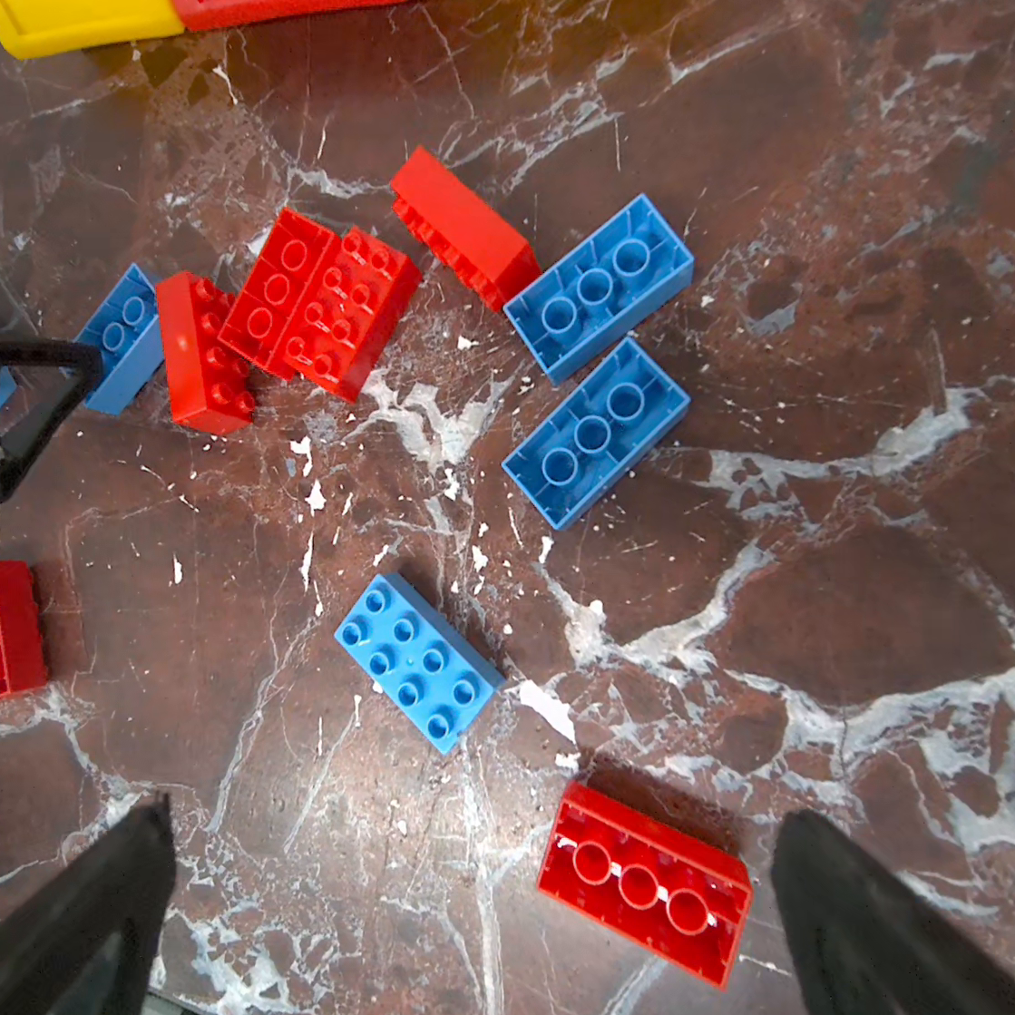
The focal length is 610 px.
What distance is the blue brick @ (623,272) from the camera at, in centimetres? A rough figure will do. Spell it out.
Twenty-three centimetres
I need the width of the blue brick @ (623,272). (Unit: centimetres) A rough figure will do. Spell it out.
Four centimetres
